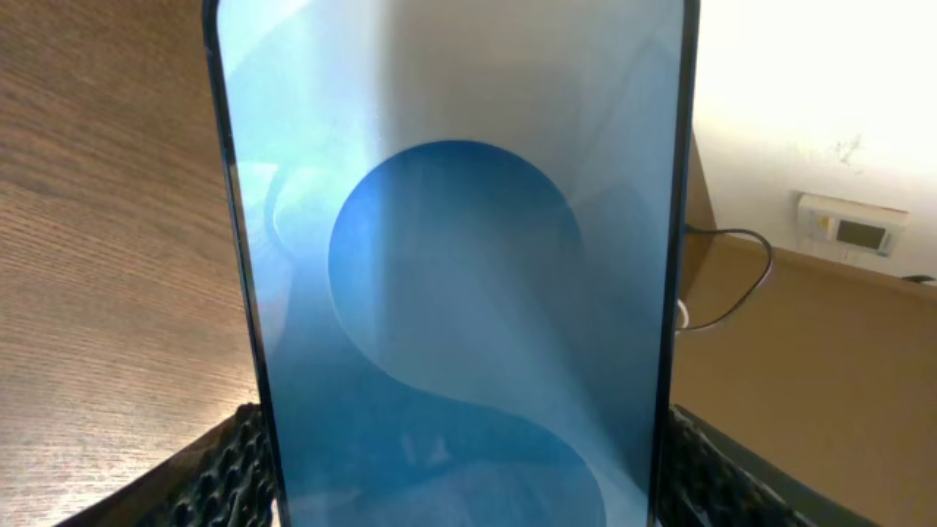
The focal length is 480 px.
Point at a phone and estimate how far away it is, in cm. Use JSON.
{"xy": [454, 132], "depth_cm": 7.8}
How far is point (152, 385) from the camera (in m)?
0.24
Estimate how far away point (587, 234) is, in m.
0.08
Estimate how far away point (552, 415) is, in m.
0.09
